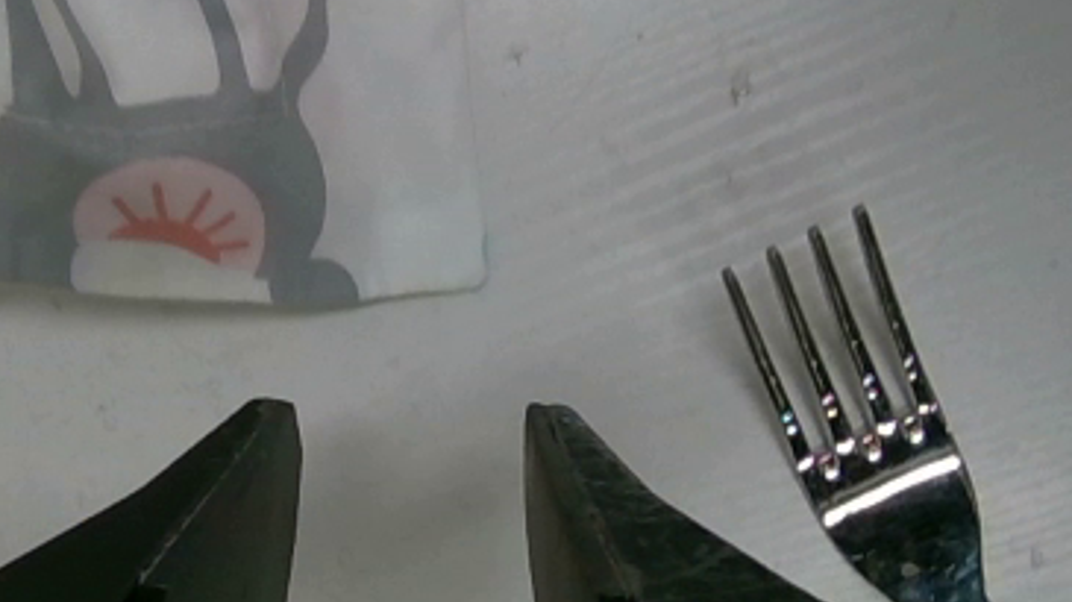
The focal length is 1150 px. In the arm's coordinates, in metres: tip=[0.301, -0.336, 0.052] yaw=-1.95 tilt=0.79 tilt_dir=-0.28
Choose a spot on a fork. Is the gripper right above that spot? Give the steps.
Fork: at (888, 488)
Where the gripper would land: (436, 375)
Error right in the image ≈ 0.070 m
Error up in the image ≈ -0.017 m
Image right, in the arm's axes = (cos(yaw), sin(yaw)) = (cos(-1.95), sin(-1.95)) = (-0.370, -0.929)
Image up, in the arm's axes = (-sin(yaw), cos(yaw)) = (0.929, -0.370)
Move = error right · image right + error up · image up = 0.070 · (-0.370, -0.929) + (-0.017) · (0.929, -0.370) = (-0.042, -0.059) m
Goal = tip + move = (0.301, -0.336) + (-0.042, -0.059) = (0.259, -0.395) m
Length of the move = √((-0.042)² + (-0.059)²) = 0.072 m
Lined up (within 0.02 m)? 0.072 ≥ 0.02, so no
